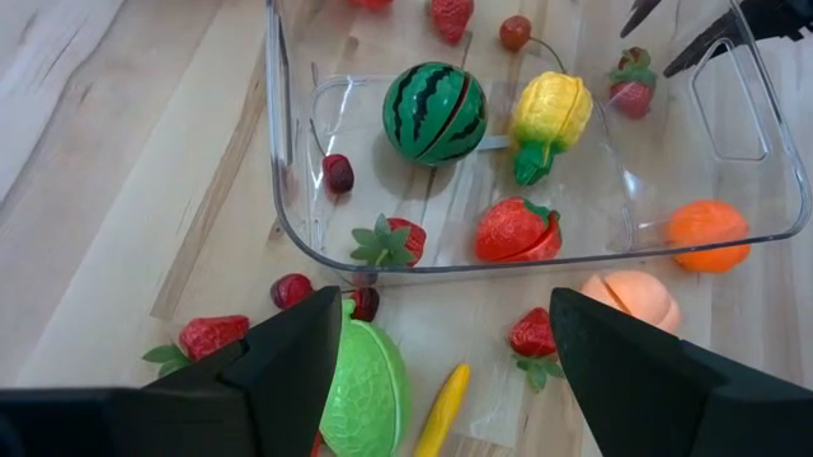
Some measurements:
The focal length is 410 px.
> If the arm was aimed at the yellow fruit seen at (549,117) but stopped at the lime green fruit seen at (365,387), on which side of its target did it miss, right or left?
left
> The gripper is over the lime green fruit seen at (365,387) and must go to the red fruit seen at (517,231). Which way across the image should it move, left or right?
right
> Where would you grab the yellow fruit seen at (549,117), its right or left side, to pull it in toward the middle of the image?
left
